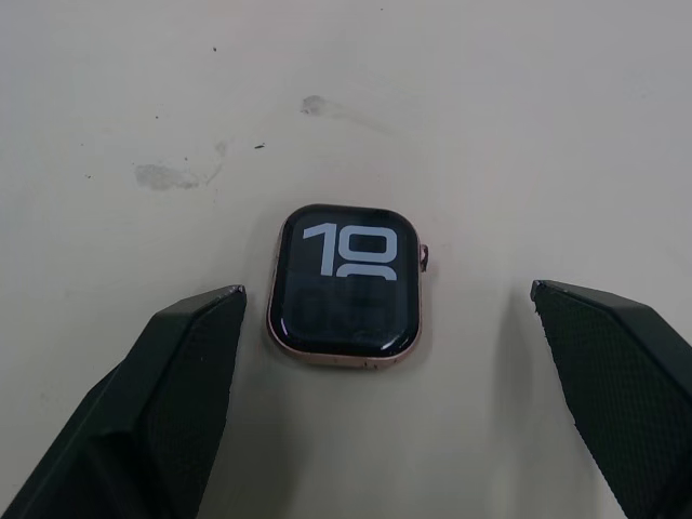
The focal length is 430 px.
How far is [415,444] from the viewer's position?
93 mm

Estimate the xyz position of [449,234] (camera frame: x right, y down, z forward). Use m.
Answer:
(0.030, -0.006, 0.122)

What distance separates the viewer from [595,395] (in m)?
0.078

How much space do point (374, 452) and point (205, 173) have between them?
9.1cm

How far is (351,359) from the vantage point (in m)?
0.096

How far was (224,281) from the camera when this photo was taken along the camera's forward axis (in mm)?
110

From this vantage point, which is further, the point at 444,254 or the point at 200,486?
the point at 444,254

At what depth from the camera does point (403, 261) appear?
0.104m

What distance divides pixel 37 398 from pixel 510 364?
0.109 metres

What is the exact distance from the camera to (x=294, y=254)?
0.103 m

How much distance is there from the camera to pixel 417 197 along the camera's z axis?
0.128 metres

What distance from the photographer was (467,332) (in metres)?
0.107

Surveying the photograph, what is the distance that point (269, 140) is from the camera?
13.7 cm

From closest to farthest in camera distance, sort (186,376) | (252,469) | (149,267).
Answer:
1. (186,376)
2. (252,469)
3. (149,267)

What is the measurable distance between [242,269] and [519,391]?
0.075 meters

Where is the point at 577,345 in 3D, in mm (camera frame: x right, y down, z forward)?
(46, 18, 83)

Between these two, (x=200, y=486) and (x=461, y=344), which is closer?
(x=200, y=486)

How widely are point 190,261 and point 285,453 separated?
5.4cm

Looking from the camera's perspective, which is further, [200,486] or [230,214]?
[230,214]

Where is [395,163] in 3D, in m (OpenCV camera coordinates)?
(0.016, -0.029, 0.135)

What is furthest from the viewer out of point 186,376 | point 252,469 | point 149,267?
point 149,267

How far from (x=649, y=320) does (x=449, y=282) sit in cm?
4.9

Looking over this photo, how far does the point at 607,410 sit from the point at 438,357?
3.7 centimetres
